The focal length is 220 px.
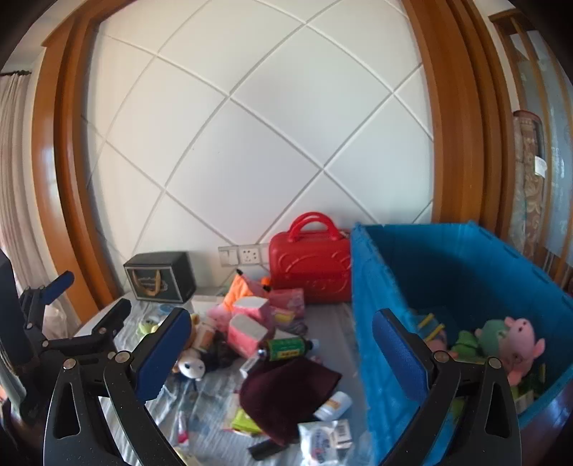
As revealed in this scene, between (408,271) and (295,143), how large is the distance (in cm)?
54.3

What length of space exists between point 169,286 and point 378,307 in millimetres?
741

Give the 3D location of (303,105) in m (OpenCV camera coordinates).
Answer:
(0.073, -0.467, 0.635)

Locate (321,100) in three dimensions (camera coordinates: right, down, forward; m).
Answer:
(0.134, -0.489, 0.625)

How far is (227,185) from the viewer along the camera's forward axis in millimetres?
744

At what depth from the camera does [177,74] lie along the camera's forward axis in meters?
0.573

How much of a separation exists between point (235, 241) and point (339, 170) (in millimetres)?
462

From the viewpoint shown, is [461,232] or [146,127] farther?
[146,127]

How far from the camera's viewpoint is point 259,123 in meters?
0.661

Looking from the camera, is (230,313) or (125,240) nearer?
(230,313)

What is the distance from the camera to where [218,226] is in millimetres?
804

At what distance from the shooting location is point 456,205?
63.2 centimetres

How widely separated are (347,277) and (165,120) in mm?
854

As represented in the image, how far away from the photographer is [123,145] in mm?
669

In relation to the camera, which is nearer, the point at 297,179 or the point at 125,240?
the point at 297,179

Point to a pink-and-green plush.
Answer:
(509, 341)

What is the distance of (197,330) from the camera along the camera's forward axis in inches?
22.02

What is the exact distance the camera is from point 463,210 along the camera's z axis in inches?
24.65
